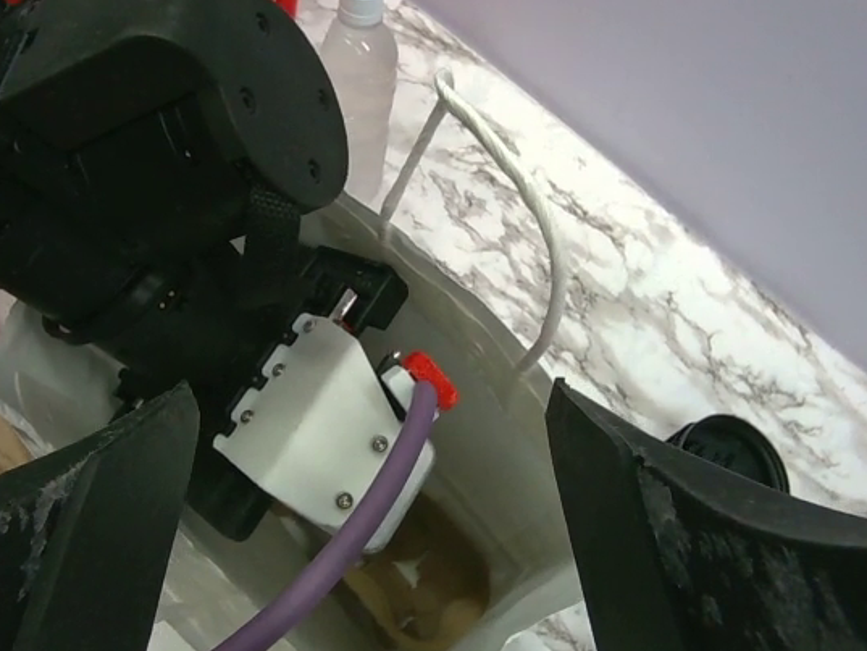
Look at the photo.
Does the TCP fall short of the black lid after 10 centimeters along its heading? Answer yes or no.
Yes
What direction, left or right, puts the gripper in line with the black lid?
Right
